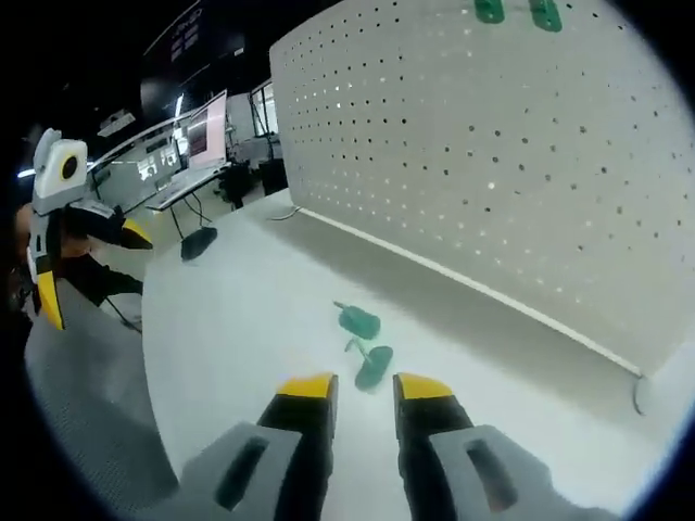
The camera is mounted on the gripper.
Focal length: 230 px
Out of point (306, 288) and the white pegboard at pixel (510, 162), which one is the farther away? point (306, 288)
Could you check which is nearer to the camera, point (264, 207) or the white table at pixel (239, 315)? the white table at pixel (239, 315)
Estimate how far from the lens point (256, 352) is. 20.5 cm
